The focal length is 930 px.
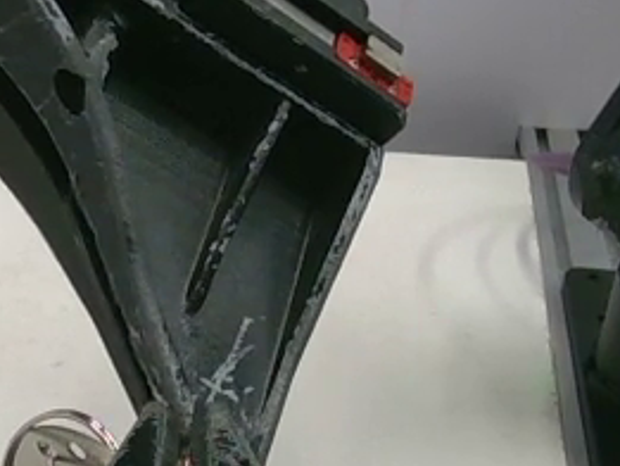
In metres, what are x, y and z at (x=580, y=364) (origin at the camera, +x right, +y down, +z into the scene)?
(0.128, 0.064, 0.462)

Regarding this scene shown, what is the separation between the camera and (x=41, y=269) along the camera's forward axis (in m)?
0.527

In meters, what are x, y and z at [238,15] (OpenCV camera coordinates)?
(-0.014, -0.042, 0.184)

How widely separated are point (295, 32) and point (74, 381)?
298 millimetres

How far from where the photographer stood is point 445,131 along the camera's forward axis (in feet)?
2.401

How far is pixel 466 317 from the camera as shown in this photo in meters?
0.502

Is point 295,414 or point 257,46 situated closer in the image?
point 257,46

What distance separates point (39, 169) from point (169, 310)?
0.136 ft

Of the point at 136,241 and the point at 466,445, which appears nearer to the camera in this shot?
the point at 136,241

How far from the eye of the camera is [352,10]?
7.83 inches

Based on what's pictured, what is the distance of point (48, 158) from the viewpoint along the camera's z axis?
182 millimetres

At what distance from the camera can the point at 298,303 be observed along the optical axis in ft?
0.606

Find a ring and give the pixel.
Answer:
(58, 452)

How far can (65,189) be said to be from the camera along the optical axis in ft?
0.592

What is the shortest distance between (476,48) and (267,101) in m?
0.533

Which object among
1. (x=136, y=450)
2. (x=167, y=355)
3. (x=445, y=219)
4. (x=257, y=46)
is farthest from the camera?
(x=445, y=219)

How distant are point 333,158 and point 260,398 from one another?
5.4 centimetres

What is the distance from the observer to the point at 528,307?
51.3cm
